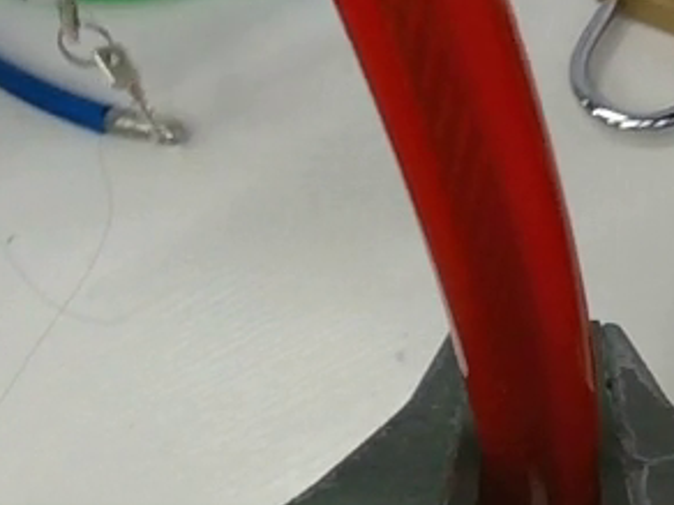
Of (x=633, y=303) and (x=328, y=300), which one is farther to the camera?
(x=328, y=300)

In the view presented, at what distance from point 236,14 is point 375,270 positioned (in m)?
0.140

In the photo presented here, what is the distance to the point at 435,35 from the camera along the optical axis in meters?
0.076

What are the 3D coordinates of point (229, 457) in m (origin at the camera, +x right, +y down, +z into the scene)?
(-0.032, 0.066, 0.339)

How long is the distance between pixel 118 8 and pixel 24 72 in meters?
0.047

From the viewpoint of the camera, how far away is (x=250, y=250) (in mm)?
373

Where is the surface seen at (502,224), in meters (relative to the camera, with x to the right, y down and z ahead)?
(0.014, -0.002, 0.083)

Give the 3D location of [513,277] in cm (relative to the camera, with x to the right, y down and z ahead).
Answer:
(1.5, 0.2, 8.6)

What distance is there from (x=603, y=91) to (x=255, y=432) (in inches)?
6.66

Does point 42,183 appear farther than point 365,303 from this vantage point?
Yes

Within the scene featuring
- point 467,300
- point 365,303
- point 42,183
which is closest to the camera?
point 467,300

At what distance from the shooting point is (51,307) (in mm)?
391

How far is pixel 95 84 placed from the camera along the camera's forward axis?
43.4 centimetres

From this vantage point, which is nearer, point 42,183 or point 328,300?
point 328,300

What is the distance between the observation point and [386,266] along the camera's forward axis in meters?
0.350

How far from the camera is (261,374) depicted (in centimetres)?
34.8

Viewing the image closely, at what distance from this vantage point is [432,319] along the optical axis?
335 mm

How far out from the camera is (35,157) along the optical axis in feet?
1.402

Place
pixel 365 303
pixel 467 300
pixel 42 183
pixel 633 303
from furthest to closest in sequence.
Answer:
pixel 42 183
pixel 365 303
pixel 633 303
pixel 467 300

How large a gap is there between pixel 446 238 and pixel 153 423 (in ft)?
0.933

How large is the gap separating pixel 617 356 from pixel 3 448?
292mm

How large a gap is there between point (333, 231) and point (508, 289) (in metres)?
0.278

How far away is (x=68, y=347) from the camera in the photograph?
381mm
